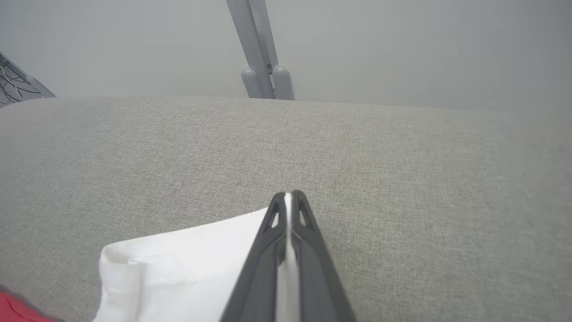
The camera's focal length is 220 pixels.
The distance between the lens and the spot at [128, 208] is 168 millimetres.
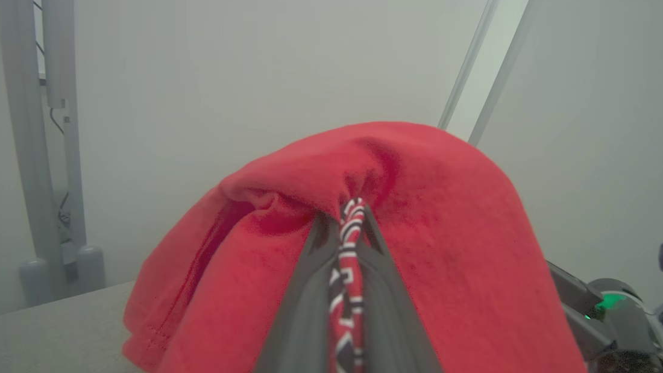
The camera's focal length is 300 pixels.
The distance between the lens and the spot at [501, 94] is 797 millimetres.
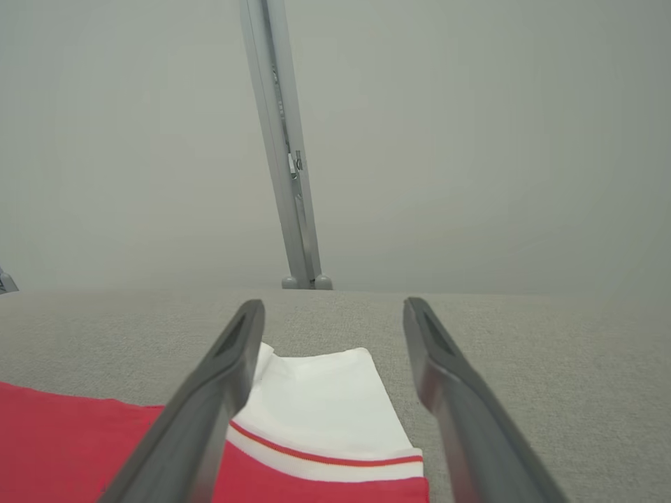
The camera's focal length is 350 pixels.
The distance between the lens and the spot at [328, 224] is 673 millimetres.
